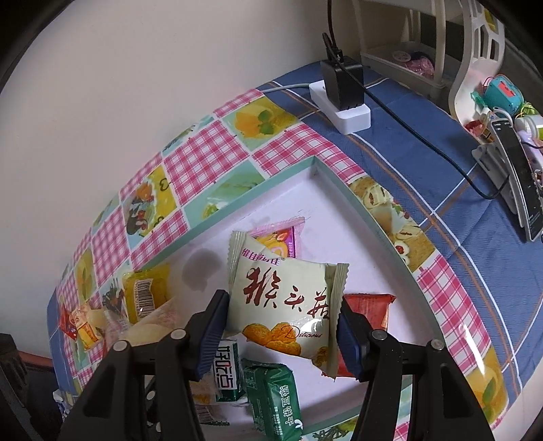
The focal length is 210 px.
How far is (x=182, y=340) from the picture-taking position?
0.07 metres

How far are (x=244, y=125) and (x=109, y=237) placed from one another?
31.8 cm

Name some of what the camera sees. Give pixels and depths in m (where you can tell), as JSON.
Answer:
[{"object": "white power strip", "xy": [354, 119], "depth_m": 0.218}, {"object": "cream packet", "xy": [288, 299], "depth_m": 0.103}, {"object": "pink packet", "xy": [282, 237], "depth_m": 0.172}, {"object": "remote", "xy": [519, 176]}, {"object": "orange-red packet", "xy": [370, 309], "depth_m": 0.140}]

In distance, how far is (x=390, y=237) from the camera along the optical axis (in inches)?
6.95

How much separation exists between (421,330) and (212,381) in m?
0.19

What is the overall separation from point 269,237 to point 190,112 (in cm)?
31.2

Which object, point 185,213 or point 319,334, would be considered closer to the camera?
point 319,334

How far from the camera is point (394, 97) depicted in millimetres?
240

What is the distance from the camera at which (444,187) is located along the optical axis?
17.5 cm

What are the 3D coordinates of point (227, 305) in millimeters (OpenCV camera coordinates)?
(-26, 36, 108)

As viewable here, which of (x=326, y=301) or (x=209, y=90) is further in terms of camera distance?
(x=209, y=90)

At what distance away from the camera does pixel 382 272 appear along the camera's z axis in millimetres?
168

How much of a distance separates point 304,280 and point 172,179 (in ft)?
0.94

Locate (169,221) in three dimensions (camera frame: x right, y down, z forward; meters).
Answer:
(-0.150, -0.026, 0.271)

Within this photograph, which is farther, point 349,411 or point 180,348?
point 349,411

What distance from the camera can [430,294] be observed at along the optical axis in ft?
0.48

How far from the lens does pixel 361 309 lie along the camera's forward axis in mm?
142

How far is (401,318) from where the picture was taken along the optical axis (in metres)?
0.15
